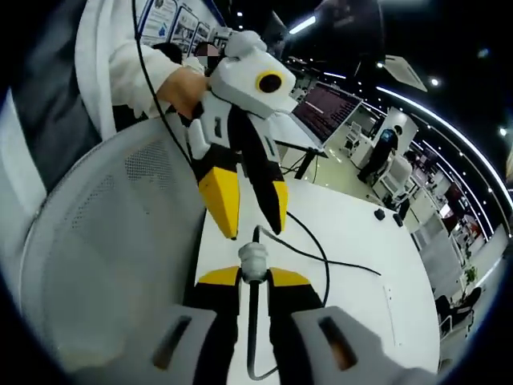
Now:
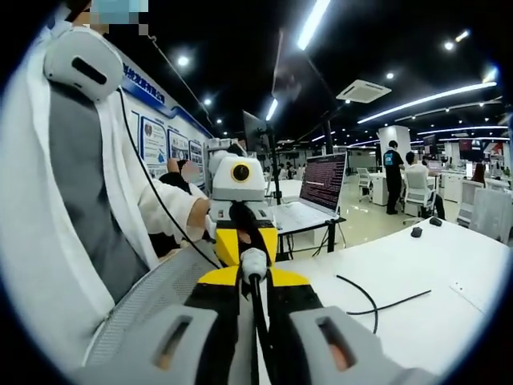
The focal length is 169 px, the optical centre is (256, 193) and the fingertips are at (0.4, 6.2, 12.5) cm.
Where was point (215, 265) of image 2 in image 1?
[182, 150]
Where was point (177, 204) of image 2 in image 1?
[155, 64]
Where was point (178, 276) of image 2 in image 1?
[133, 152]
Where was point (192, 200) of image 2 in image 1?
[174, 66]
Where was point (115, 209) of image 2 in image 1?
[79, 68]
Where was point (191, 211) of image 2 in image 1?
[168, 77]
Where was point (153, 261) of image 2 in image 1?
[109, 132]
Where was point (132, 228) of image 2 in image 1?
[94, 91]
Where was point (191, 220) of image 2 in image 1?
[166, 89]
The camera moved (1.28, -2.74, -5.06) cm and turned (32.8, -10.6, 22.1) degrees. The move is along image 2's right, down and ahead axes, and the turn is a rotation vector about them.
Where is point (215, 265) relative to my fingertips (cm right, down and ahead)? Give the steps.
In image 1: (182, 150)
Lens distortion: small
Without the rotation = (182, 150) rotated by (-32.8, 10.6, -22.1) degrees = (222, 273)
Parallax in y = 273 - 265 = 8 px, too small to triangulate
Depth: about 32.5 cm
Right of the camera: about -8.7 cm
Down from the camera: about 15.1 cm
Offset = (right, down, depth) - fingertips = (-8.7, 15.1, 32.5) - (0.4, 6.2, 12.5) = (-9.1, 8.9, 20.0) cm
Would closing now pinch that exact spot? no
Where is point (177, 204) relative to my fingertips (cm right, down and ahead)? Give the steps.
In image 1: (155, 64)
Lens distortion: too large to triangulate
Depth: about 31.2 cm
Right of the camera: about -15.9 cm
Down from the camera: about 2.3 cm
Offset = (right, down, depth) - fingertips = (-15.9, 2.3, 31.2) - (0.4, 6.2, 12.5) = (-16.3, -3.9, 18.7) cm
Would closing now pinch that exact spot? no
